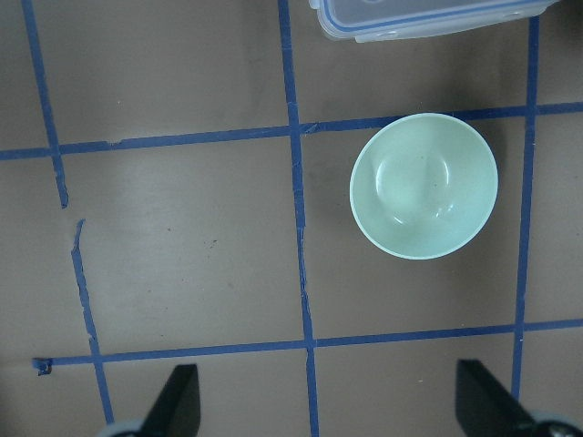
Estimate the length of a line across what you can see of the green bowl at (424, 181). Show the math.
Actual size ~ 13.5 cm
Opposite edges: (370, 239), (477, 133)
Size in the image = sqrt((477 - 370)**2 + (239 - 133)**2) = 151 px
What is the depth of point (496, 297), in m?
0.47
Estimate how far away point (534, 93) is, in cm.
42.1
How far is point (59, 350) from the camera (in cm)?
49.0
